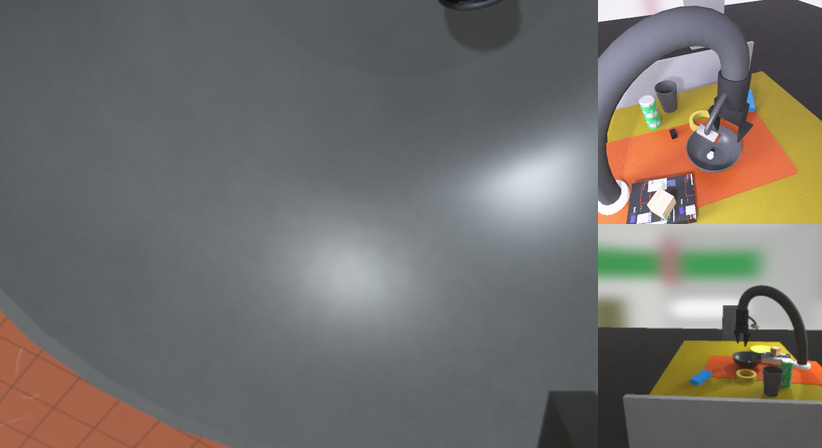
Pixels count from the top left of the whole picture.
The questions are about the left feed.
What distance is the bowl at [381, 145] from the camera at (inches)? approx. 9.3 in
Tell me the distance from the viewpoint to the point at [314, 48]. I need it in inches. approx. 8.9 in
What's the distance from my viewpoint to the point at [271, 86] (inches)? approx. 9.0 in
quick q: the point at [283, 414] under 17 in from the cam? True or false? true
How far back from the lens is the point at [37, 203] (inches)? approx. 7.8 in
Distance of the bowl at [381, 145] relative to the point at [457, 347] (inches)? approx. 1.7 in
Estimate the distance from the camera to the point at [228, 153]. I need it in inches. approx. 8.9 in
